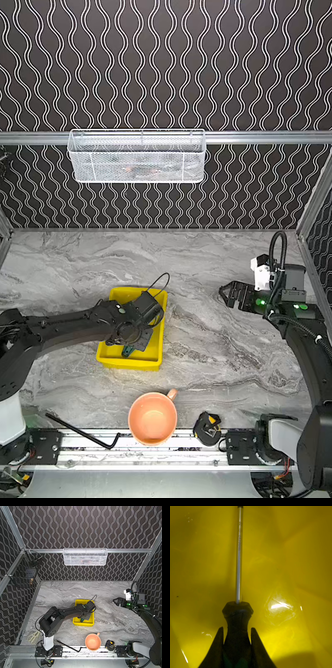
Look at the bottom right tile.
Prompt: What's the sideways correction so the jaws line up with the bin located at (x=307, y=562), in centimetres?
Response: right: 5.3

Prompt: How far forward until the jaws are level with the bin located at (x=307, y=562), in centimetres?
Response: 0.6

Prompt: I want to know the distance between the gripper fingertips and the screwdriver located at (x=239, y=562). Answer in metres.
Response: 0.071

